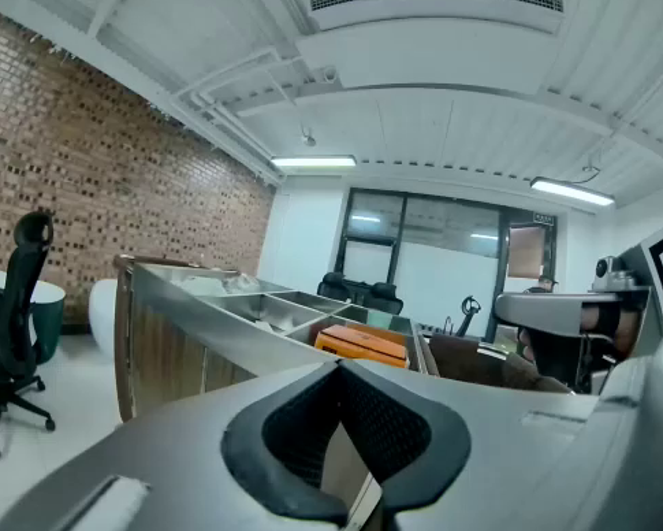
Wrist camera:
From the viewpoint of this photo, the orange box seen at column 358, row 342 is 0.3m away.
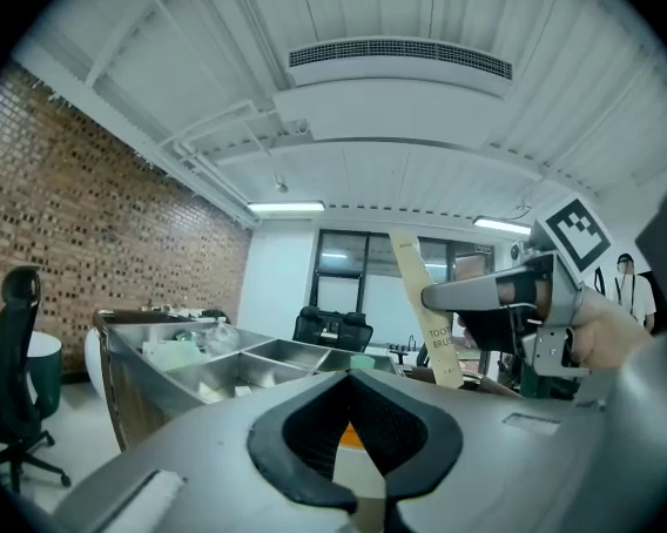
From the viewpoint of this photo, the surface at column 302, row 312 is 2.3m away.
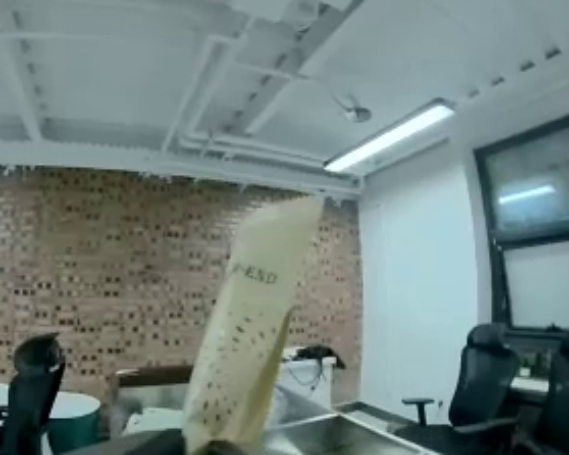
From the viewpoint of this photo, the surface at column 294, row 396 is 0.7m away.
